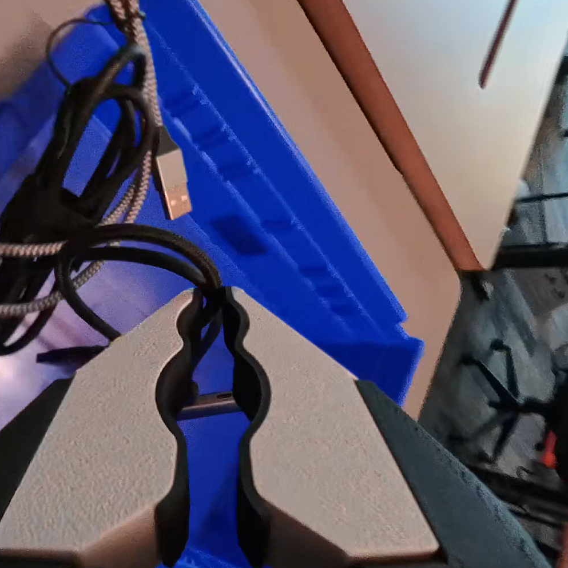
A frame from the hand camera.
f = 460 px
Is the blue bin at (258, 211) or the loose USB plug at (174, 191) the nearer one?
The loose USB plug.

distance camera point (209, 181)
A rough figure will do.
0.28m.

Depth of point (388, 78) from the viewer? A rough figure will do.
0.46m.

